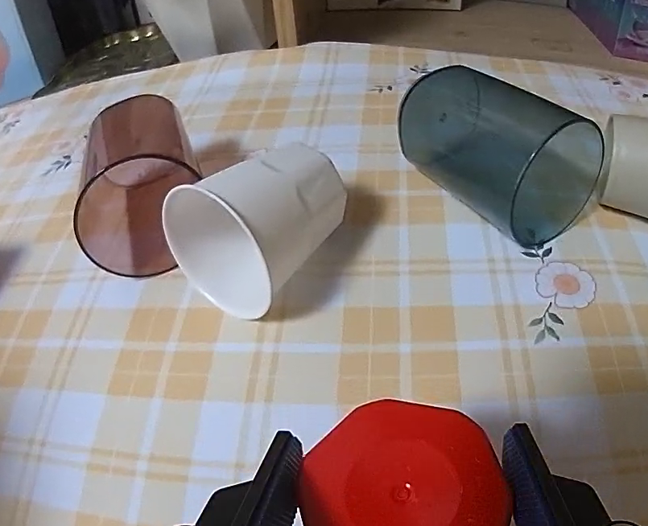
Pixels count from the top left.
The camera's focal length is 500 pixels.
Q1. does point column 608, row 301 exceed 40 cm in distance from the camera
(A) Yes
(B) No
A1. B

Q2. does point column 420, row 346 exceed 30 cm in distance from the camera
(A) Yes
(B) No
A2. B

Q3. does point column 516, row 116 exceed 34 cm in distance from the camera
(A) No
(B) Yes
A3. A

